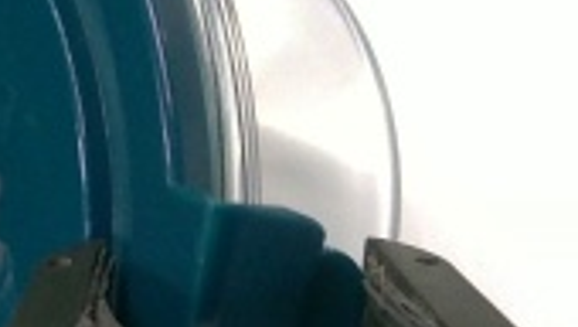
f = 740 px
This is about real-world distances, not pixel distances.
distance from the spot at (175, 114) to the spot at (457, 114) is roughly 12.8 centimetres
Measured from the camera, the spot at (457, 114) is 20.3 centimetres away.
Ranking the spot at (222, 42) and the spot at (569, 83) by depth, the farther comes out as the spot at (569, 83).
